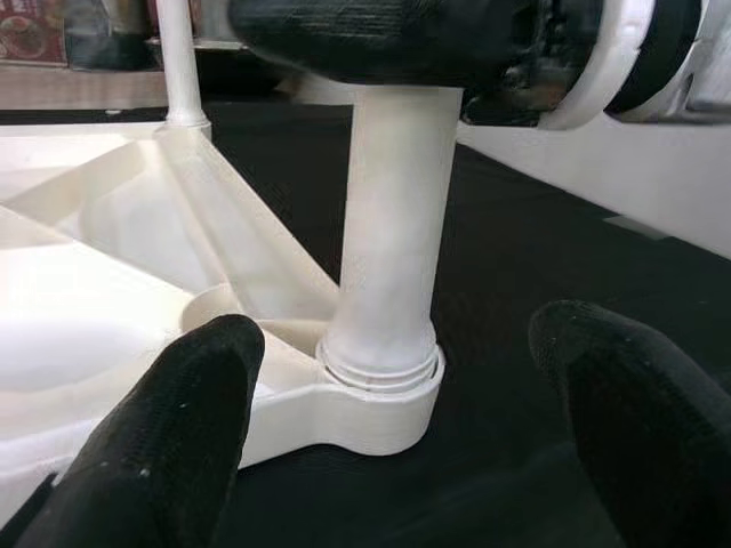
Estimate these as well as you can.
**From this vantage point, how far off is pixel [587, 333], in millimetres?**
82 mm.

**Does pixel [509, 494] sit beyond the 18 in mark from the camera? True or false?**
False.

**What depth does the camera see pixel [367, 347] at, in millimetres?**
194 mm.

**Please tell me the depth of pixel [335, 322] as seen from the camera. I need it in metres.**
0.204 m.

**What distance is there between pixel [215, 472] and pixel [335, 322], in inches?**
5.2 in.

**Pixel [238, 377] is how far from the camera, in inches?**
3.4 in.

